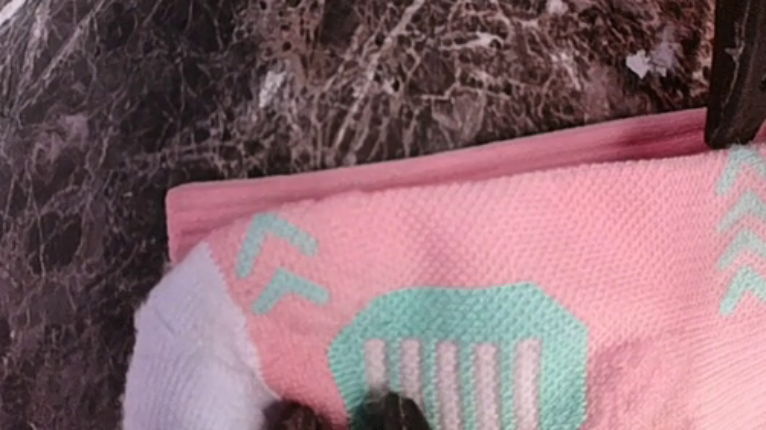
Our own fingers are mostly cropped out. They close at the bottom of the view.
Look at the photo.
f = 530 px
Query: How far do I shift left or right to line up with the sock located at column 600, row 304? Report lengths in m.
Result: 0.043 right
